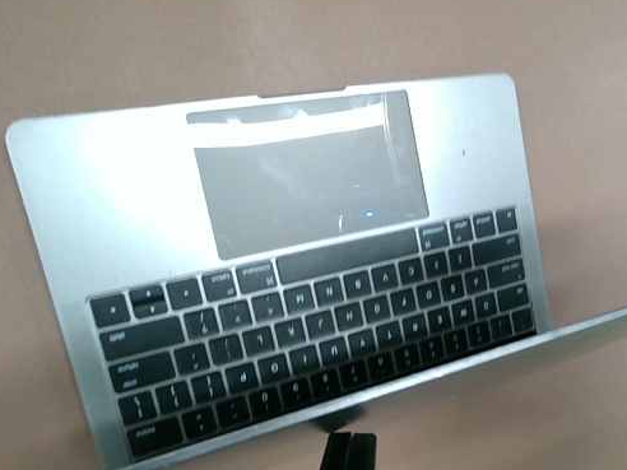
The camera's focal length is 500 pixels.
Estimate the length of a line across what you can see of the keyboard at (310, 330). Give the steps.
True size ≈ 27.6 cm
Edge pixels: (110, 379), (525, 278)
Size in pixels = sqrt((525 - 110)^2 + (379 - 278)^2) = 427 px
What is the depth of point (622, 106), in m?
0.394
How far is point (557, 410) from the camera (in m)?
0.389
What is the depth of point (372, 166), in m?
0.315
